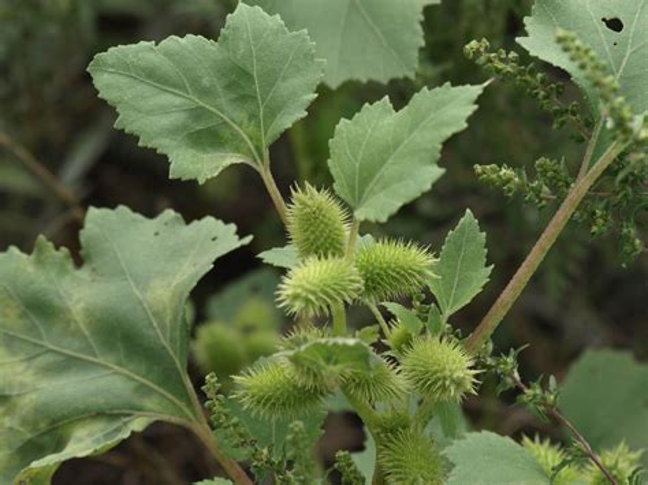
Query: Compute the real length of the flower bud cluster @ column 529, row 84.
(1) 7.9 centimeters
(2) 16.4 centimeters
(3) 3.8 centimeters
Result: (3)
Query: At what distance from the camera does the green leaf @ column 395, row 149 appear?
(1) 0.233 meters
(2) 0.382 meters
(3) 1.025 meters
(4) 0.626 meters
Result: (2)
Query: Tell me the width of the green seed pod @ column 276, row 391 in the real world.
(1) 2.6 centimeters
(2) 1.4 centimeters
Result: (2)
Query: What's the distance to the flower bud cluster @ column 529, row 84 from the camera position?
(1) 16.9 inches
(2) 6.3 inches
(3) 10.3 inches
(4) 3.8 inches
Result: (1)
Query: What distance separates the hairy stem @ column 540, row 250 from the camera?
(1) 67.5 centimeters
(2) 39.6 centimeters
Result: (2)
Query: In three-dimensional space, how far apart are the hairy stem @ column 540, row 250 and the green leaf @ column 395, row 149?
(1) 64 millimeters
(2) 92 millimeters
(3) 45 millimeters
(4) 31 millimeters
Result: (3)
